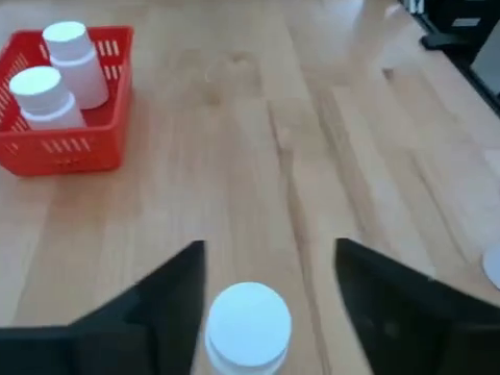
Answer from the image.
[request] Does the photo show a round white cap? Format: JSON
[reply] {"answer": true}
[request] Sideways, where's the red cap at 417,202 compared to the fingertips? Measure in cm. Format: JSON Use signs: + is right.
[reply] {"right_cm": null}
